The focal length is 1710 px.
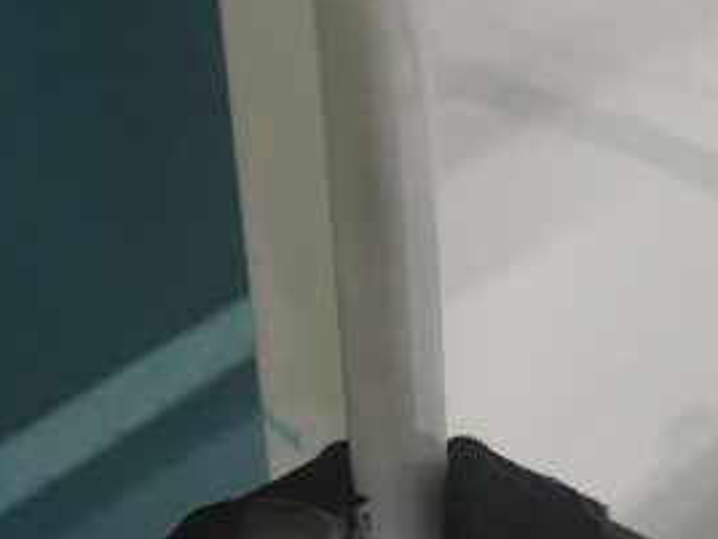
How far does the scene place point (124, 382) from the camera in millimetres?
281

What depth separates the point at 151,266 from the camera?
0.925 ft

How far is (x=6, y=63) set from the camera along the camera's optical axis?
0.257 meters

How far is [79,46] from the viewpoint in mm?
266

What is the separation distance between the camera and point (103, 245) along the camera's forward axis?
27.4 centimetres

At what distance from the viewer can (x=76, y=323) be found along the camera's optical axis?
0.273 metres

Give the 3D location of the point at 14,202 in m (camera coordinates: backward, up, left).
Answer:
(-0.261, 0.010, 0.052)

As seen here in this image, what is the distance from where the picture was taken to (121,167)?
0.275 m

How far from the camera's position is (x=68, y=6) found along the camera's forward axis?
0.865 feet

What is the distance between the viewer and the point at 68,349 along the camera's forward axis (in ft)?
0.893
